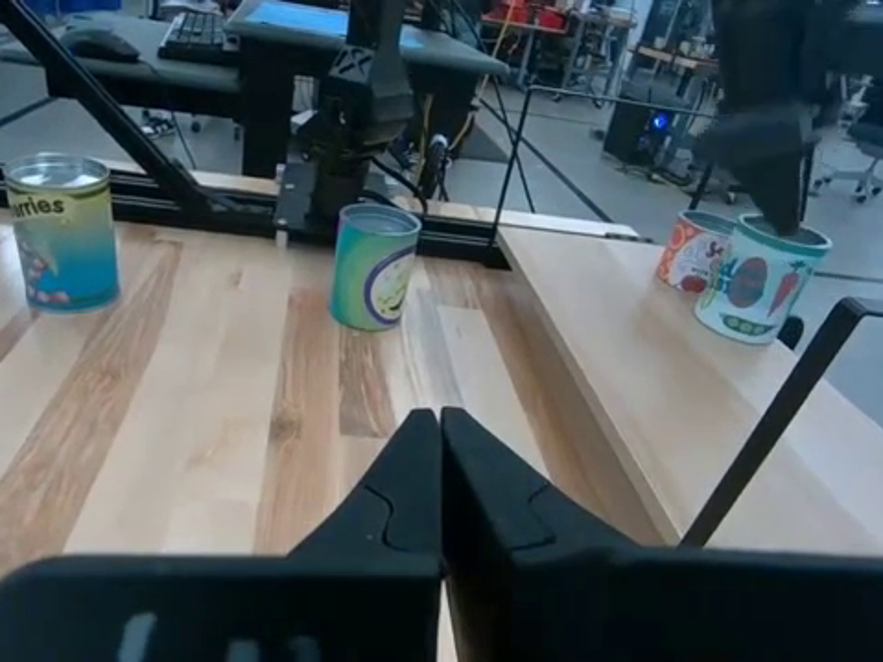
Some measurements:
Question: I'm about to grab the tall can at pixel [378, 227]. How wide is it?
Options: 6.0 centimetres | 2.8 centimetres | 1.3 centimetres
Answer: 6.0 centimetres

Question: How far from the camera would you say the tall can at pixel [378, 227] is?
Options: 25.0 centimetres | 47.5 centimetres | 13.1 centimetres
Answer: 47.5 centimetres

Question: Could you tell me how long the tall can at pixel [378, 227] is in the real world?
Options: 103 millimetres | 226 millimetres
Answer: 103 millimetres

